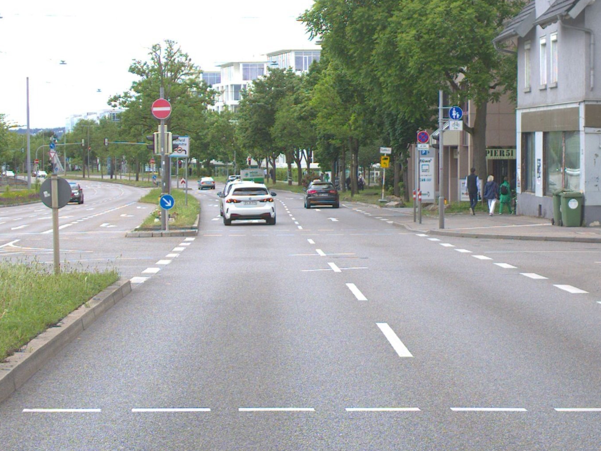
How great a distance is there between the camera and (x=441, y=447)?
8.89 metres

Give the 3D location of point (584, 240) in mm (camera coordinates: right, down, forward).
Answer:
(7046, 365, 37710)

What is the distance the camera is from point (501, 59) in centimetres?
6141

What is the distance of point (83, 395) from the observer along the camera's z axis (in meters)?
10.8

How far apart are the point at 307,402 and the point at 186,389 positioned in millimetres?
1114

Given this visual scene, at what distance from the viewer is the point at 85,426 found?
9.71 metres

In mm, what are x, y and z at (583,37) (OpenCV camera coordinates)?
(8540, -5639, 45818)

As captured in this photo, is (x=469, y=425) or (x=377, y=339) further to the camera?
(x=377, y=339)

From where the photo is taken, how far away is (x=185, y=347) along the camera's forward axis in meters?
13.9

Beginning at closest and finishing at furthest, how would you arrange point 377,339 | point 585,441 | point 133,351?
point 585,441 → point 133,351 → point 377,339

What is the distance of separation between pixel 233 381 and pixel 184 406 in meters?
1.32

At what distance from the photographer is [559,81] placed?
50.3m

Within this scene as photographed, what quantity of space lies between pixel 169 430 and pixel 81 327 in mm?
4778

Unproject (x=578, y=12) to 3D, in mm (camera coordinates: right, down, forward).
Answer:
(7863, -5981, 42906)

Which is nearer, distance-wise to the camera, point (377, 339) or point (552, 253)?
point (377, 339)

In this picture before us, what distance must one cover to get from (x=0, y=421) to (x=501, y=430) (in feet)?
10.3

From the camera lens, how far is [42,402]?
410 inches

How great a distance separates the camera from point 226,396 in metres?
10.8

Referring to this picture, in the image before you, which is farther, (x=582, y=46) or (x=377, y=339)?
(x=582, y=46)

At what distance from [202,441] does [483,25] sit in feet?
164

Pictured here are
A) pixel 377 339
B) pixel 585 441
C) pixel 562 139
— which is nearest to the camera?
pixel 585 441

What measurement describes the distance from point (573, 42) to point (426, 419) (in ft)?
127

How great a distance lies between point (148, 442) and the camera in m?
8.90
